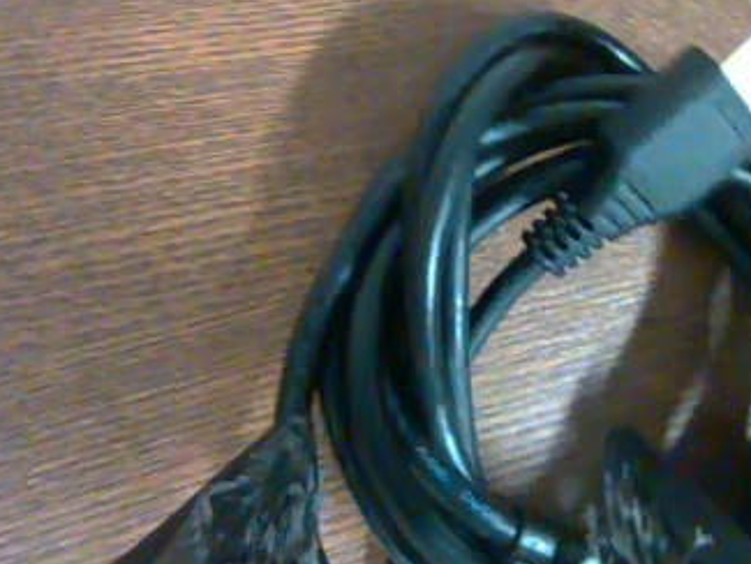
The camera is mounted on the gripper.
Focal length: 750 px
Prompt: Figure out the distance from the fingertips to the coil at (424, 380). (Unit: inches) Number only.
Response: 0.8

